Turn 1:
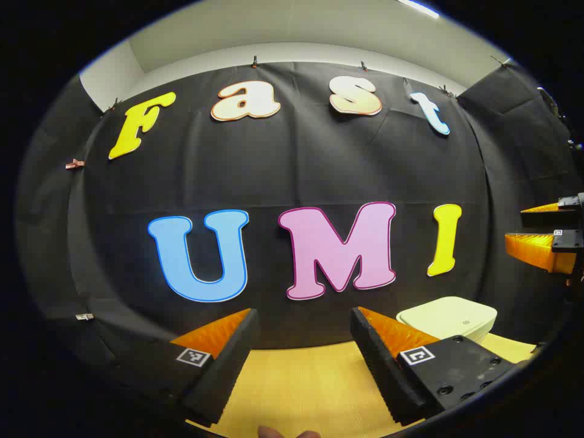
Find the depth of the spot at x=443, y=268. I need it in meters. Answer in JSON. {"estimate_m": 0.520}
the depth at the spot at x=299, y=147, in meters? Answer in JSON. {"estimate_m": 0.540}
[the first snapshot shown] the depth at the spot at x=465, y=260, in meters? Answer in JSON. {"estimate_m": 0.531}
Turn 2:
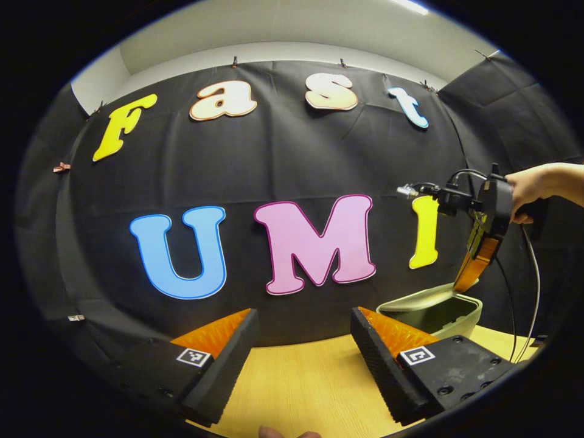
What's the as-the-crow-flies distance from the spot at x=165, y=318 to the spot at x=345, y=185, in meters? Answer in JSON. {"estimate_m": 0.780}
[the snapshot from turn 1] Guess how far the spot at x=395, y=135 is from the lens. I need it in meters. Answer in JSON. {"estimate_m": 0.564}
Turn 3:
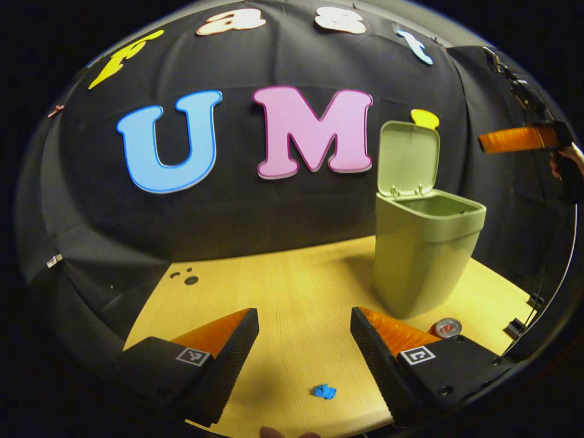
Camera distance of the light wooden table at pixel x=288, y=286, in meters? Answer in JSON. {"estimate_m": 0.519}
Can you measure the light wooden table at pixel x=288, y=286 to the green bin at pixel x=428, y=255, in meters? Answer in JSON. {"estimate_m": 0.380}
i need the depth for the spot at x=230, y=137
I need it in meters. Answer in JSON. {"estimate_m": 0.436}
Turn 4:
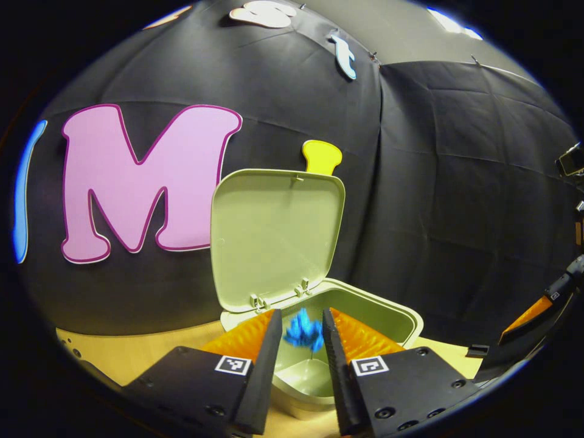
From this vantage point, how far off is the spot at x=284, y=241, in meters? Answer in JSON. {"estimate_m": 0.245}
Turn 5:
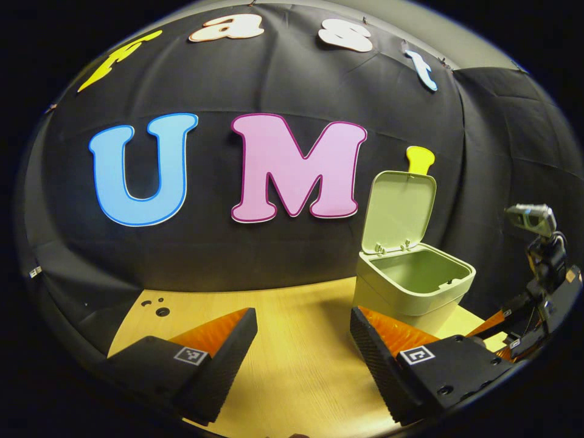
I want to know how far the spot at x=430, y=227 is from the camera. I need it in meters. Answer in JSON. {"estimate_m": 0.684}
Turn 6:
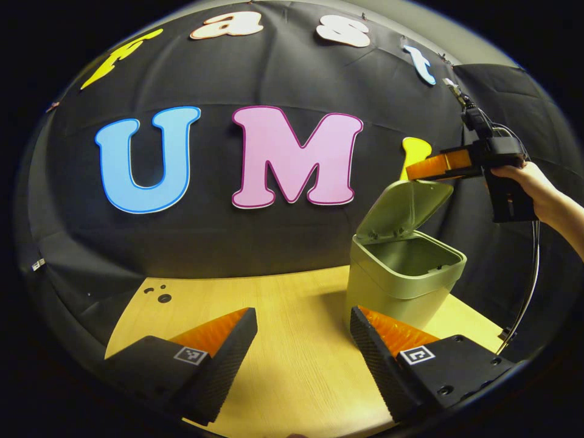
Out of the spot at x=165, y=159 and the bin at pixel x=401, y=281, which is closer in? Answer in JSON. {"estimate": "bin at pixel x=401, y=281"}
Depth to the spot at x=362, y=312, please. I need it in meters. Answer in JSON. {"estimate_m": 0.121}
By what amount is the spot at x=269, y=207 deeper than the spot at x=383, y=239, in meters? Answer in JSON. {"estimate_m": 0.089}
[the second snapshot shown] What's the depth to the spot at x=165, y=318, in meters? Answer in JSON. {"estimate_m": 0.484}
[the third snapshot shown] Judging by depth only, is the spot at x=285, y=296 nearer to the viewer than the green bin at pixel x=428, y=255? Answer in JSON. {"estimate": false}
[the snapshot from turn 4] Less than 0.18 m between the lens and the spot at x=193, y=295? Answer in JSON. {"estimate": false}
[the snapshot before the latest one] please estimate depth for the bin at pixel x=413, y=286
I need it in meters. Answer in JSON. {"estimate_m": 0.434}
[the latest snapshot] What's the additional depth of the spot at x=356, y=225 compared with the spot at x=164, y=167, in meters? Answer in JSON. {"estimate_m": 0.218}
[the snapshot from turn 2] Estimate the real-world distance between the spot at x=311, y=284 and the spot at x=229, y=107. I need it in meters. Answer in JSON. {"estimate_m": 0.715}
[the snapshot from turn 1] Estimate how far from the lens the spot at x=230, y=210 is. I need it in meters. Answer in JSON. {"estimate_m": 0.498}
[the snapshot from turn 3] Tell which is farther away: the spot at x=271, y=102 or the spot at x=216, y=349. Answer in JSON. {"estimate": "spot at x=271, y=102"}
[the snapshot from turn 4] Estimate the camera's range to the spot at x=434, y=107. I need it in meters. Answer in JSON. {"estimate_m": 0.569}
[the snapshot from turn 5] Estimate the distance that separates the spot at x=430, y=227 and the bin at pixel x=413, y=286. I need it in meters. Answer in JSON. {"estimate_m": 0.403}
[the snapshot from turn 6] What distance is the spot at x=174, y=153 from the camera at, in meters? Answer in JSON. {"estimate_m": 0.372}
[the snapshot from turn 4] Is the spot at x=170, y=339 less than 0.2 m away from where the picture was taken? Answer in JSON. {"estimate": false}
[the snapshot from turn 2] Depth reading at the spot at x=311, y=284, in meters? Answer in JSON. {"estimate_m": 0.540}
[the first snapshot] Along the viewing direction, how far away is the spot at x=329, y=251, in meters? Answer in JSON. {"estimate_m": 0.509}
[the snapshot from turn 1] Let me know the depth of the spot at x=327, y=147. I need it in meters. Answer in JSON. {"estimate_m": 0.544}
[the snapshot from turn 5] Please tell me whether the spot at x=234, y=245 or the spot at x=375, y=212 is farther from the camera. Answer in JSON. {"estimate": "spot at x=234, y=245"}
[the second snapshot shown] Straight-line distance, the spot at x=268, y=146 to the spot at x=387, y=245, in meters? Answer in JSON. {"estimate_m": 0.503}
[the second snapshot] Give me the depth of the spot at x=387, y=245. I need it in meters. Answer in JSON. {"estimate_m": 0.554}
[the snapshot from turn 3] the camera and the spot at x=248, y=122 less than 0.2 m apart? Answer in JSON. {"estimate": false}
